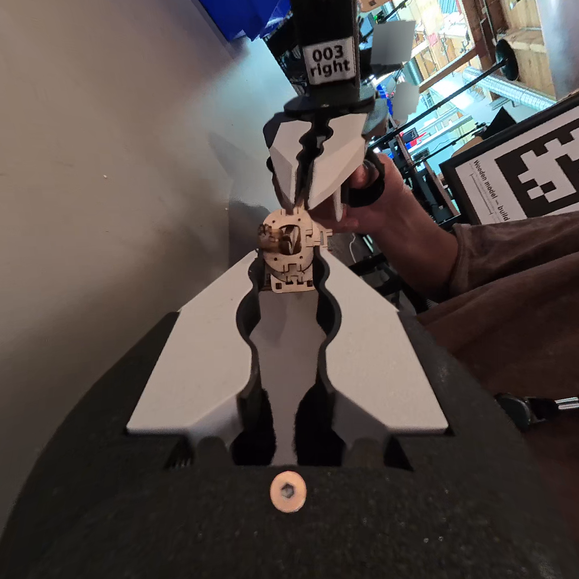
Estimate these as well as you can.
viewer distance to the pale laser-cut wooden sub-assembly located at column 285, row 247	13.0cm
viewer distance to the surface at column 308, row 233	13.4cm
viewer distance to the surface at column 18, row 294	10.6cm
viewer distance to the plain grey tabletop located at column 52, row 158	13.5cm
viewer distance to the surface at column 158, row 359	7.9cm
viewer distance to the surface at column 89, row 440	6.2cm
